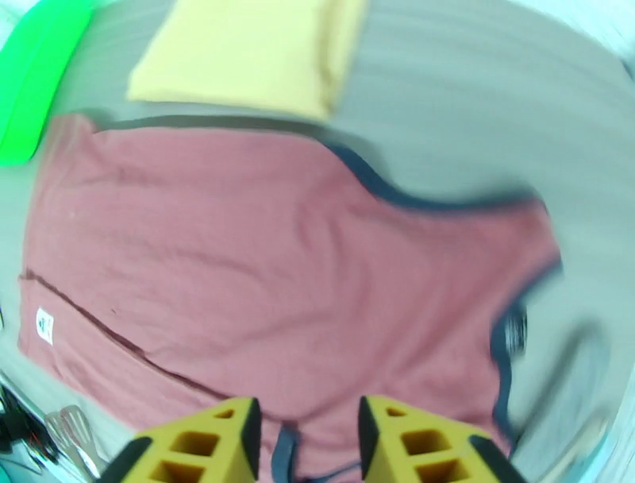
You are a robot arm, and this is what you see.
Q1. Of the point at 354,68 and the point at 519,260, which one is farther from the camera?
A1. point at 354,68

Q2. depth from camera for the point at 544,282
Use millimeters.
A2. 249

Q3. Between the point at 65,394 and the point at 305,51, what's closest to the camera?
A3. point at 305,51

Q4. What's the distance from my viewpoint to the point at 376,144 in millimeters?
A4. 287

